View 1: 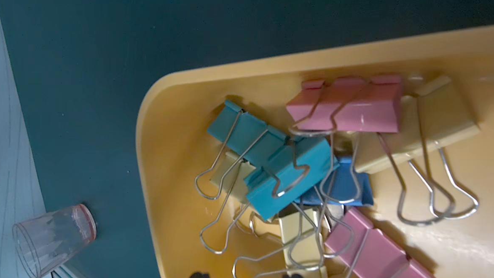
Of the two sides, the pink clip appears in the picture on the right.
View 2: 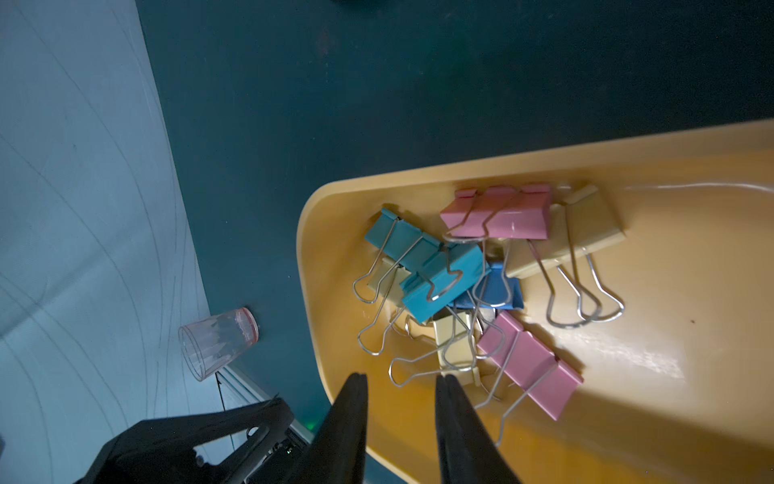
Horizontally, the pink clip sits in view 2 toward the right.
